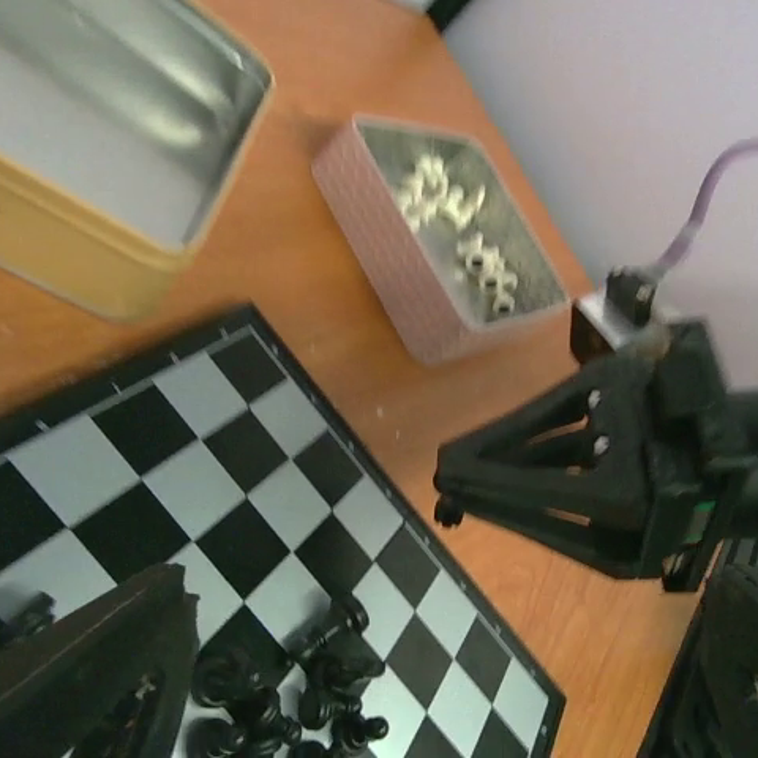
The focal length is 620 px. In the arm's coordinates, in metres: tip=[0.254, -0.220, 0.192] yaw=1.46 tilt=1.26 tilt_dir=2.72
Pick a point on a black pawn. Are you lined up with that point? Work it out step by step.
Black pawn: pixel (318, 709)
Spot straight below the gripper: (87, 744)
Error right in the image ≈ 0.076 m
Error up in the image ≈ 0.021 m
Image right, in the arm's axes = (cos(yaw), sin(yaw)) = (cos(1.46), sin(1.46)) = (0.111, 0.994)
Image up, in the arm's axes = (-sin(yaw), cos(yaw)) = (-0.994, 0.111)
Move = error right × image right + error up × image up = 0.076 × (0.111, 0.994) + 0.021 × (-0.994, 0.111) = (-0.012, 0.078) m
New position = tip + move = (0.254, -0.220) + (-0.012, 0.078) = (0.242, -0.142) m
Distance to move = √((-0.012)² + 0.078²) = 0.079 m
Lined up (within 0.02 m)? 0.079 ≥ 0.02, so no
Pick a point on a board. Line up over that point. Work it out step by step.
Board: pixel (202, 457)
Spot straight below the gripper: (87, 744)
Error right in the image ≈ 0.009 m
Error up in the image ≈ 0.109 m
Image right, in the arm's axes = (cos(yaw), sin(yaw)) = (cos(1.46), sin(1.46)) = (0.111, 0.994)
Image up, in the arm's axes = (-sin(yaw), cos(yaw)) = (-0.994, 0.111)
Move = error right × image right + error up × image up = 0.009 × (0.111, 0.994) + 0.109 × (-0.994, 0.111) = (-0.107, 0.021) m
New position = tip + move = (0.254, -0.220) + (-0.107, 0.021) = (0.147, -0.199) m
Distance to move = √((-0.107)² + 0.021²) = 0.109 m
Lined up already (within 0.02 m)? 0.109 ≥ 0.02, so no
